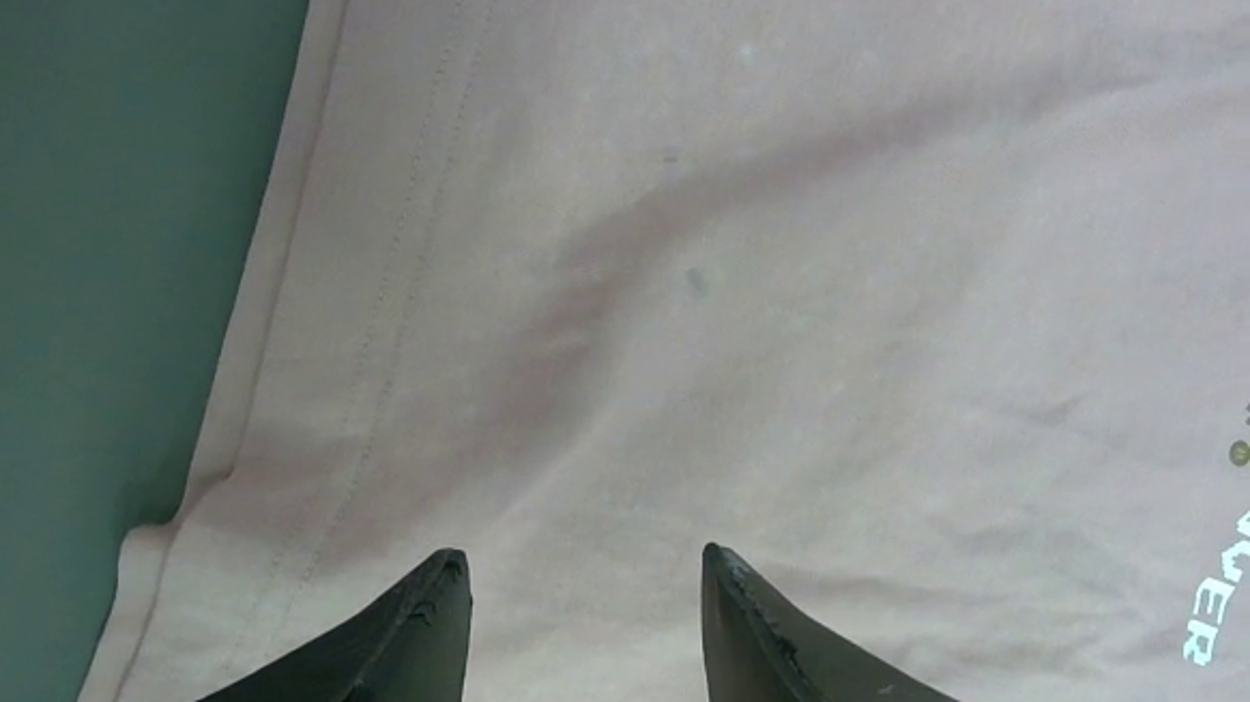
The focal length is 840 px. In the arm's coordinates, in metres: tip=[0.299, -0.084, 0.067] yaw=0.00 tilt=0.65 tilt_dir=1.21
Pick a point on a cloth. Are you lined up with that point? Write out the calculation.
Cloth: pixel (825, 260)
Where the gripper would land if lowered vertically: (526, 485)
Error right in the image ≈ 0.072 m
Error up in the image ≈ 0.051 m
Image right, in the arm's axes = (cos(yaw), sin(yaw)) = (cos(0.00), sin(0.00)) = (1.000, 0.000)
Image up, in the arm's axes = (-sin(yaw), cos(yaw)) = (0.000, 1.000)
Move = error right × image right + error up × image up = 0.072 × (1.000, 0.000) + 0.051 × (0.000, 1.000) = (0.072, 0.051) m
New position = tip + move = (0.299, -0.084) + (0.072, 0.051) = (0.371, -0.033) m
Length of the move = √(0.072² + 0.051²) = 0.088 m
Lined up (within 0.02 m)? 0.088 ≥ 0.02, so no
